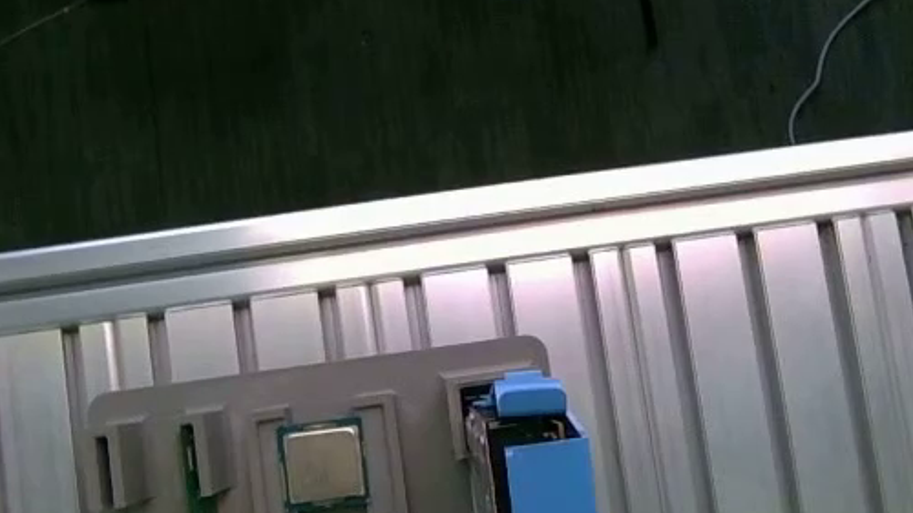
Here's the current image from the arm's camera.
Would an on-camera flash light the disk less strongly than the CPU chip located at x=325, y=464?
No.
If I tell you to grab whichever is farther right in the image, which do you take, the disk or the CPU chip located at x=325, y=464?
The disk.
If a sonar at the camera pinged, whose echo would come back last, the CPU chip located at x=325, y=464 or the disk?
The CPU chip.
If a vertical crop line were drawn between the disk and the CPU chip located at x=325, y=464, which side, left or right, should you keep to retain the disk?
Right.
